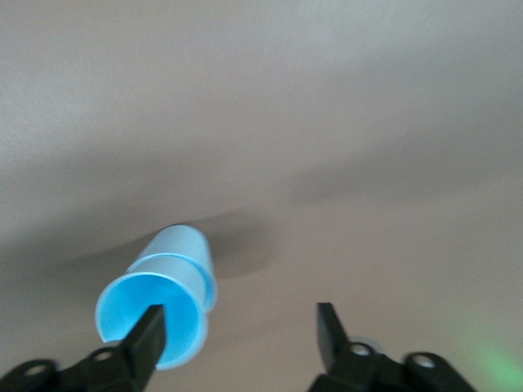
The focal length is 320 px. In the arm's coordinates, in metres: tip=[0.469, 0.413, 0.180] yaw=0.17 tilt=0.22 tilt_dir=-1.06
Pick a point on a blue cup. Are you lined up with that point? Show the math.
Blue cup: pixel (172, 275)
Going straight down, the gripper lands at: (238, 200)
Gap right in the picture ≈ -0.046 m
Gap up in the picture ≈ -0.006 m
Picture right, in the arm's axes = (cos(yaw), sin(yaw)) = (cos(0.17), sin(0.17)) = (0.986, 0.169)
Picture up, in the arm's axes = (-sin(yaw), cos(yaw)) = (-0.169, 0.986)
Move = gap right · picture right + gap up · picture up = -0.046 · (0.986, 0.169) + (-0.006) · (-0.169, 0.986) = (-0.044, -0.014) m
Goal = tip + move = (0.469, 0.413) + (-0.044, -0.014) = (0.425, 0.399) m
Distance to move = √((-0.044)² + (-0.014)²) = 0.046 m
Lined up (within 0.02 m)? 0.046 ≥ 0.02, so no
